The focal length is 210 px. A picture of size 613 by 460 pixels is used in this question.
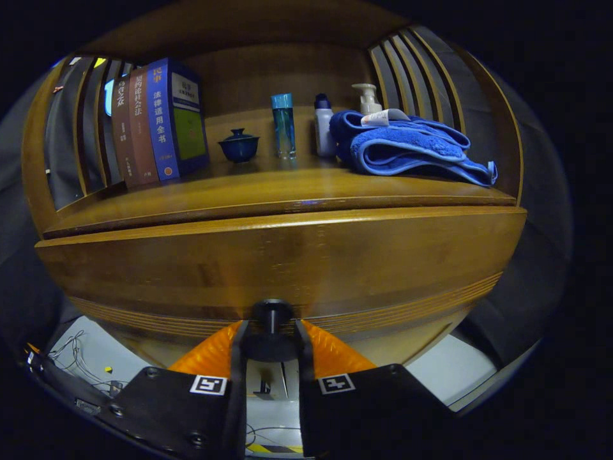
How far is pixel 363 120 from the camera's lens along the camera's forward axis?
181 mm

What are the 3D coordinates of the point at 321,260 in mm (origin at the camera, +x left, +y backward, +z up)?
(-8, -109, -18)

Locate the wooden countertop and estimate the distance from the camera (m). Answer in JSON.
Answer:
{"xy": [269, 188], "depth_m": 0.142}

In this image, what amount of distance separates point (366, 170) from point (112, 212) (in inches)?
9.11

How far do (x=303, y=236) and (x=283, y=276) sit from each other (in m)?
0.029

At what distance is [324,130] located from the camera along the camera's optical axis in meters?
0.325

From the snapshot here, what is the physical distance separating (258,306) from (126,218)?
0.114 meters

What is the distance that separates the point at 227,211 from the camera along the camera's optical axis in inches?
4.24

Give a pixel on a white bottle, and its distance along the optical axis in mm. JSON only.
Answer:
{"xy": [324, 126], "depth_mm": 321}

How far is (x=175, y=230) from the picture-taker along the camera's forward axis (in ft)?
0.312

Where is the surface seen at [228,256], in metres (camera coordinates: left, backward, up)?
(0.040, -0.101, -0.016)

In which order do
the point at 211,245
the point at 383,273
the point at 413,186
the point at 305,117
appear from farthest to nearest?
1. the point at 305,117
2. the point at 413,186
3. the point at 383,273
4. the point at 211,245

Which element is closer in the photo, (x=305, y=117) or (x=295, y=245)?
(x=295, y=245)

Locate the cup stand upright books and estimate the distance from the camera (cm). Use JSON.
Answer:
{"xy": [159, 121], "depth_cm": 21.6}

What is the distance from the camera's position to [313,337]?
0.353ft

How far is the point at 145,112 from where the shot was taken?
0.650 ft

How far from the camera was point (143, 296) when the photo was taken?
10.9cm

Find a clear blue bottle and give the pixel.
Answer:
[283, 124]

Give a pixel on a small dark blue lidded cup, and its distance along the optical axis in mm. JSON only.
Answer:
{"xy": [238, 145], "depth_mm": 303}

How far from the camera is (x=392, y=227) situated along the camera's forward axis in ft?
0.345

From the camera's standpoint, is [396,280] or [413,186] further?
[413,186]

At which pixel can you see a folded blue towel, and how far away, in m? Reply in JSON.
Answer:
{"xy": [410, 148], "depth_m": 0.160}

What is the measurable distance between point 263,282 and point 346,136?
0.187m
